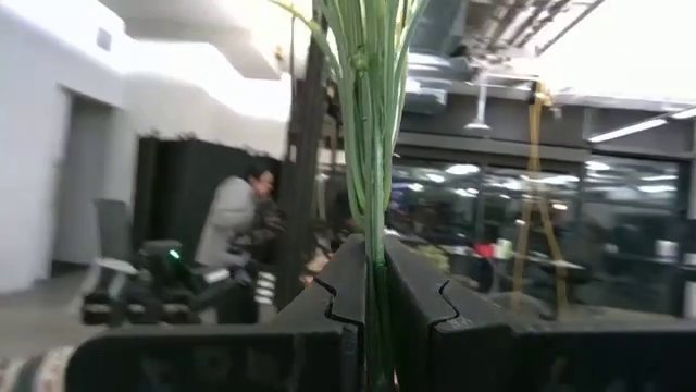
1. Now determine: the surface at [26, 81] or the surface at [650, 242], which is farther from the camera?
The surface at [650, 242]
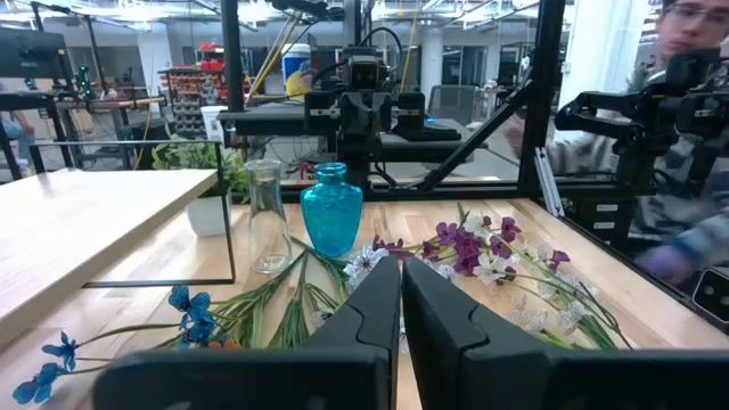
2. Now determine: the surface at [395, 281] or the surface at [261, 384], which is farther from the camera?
The surface at [395, 281]
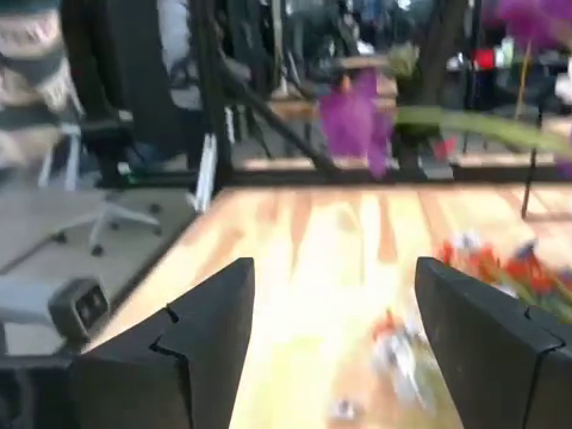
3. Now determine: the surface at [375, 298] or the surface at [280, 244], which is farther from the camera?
The surface at [280, 244]
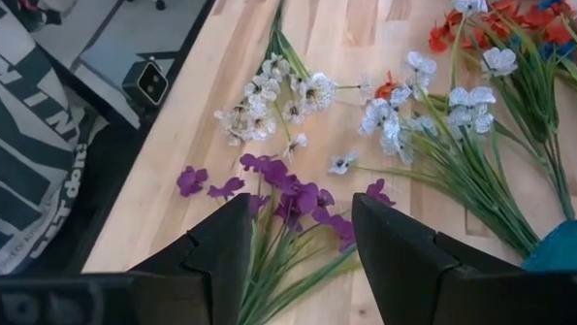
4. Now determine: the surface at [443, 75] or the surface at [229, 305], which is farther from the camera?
The surface at [443, 75]
